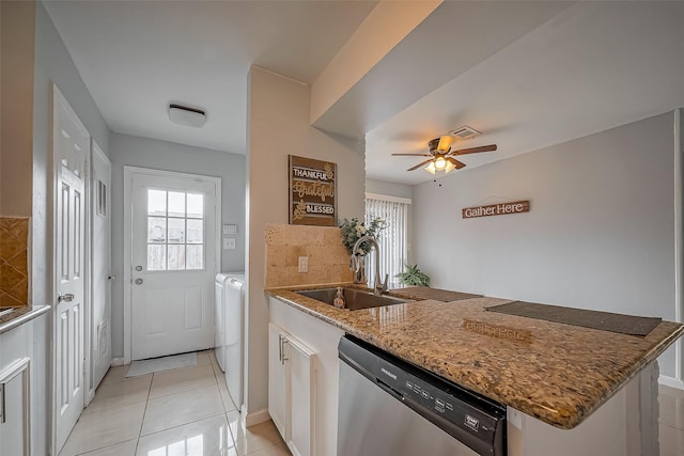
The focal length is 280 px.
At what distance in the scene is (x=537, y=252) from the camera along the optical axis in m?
3.53

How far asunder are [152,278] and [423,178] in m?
4.25

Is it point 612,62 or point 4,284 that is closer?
point 4,284

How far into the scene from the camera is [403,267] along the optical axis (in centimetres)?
531

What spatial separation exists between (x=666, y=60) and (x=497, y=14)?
172 centimetres

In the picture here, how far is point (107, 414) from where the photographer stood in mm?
2043

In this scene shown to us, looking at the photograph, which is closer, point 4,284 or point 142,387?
point 4,284

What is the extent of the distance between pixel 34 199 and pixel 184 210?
6.58ft

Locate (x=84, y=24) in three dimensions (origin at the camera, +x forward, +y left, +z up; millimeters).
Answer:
(1556, 1415, 1124)

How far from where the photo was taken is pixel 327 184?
220 cm

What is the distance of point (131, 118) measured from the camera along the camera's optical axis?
265 centimetres

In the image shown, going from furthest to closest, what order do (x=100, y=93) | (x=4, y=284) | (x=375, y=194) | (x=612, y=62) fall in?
(x=375, y=194)
(x=100, y=93)
(x=612, y=62)
(x=4, y=284)

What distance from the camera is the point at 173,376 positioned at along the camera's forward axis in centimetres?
265

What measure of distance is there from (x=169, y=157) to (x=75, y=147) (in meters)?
1.37

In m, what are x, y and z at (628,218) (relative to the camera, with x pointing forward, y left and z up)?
(2.79, -2.83, 0.09)

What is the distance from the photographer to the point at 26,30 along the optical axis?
1312mm

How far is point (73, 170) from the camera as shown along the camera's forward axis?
185 centimetres

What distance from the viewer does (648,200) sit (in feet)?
8.81

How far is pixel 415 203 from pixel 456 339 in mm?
4745

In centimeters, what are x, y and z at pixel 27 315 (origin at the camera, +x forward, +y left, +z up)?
(112, 125, -35)

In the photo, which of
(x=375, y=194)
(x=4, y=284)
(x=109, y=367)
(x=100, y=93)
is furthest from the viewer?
(x=375, y=194)

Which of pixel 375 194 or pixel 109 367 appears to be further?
pixel 375 194

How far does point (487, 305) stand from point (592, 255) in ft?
8.56
